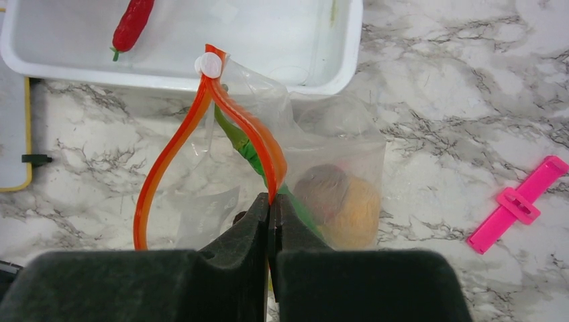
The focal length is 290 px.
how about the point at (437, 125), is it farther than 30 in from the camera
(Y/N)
N

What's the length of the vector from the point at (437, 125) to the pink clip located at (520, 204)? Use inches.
5.8 in

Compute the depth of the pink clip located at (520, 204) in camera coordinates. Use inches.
14.7 in

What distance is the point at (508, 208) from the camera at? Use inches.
14.9 in

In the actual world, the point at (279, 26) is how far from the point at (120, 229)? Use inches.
16.1 in

